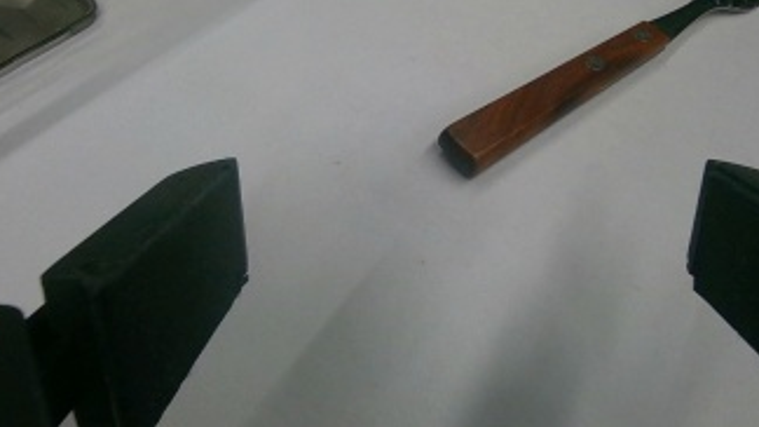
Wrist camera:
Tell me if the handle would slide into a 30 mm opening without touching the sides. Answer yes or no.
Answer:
yes
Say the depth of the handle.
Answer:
155 mm
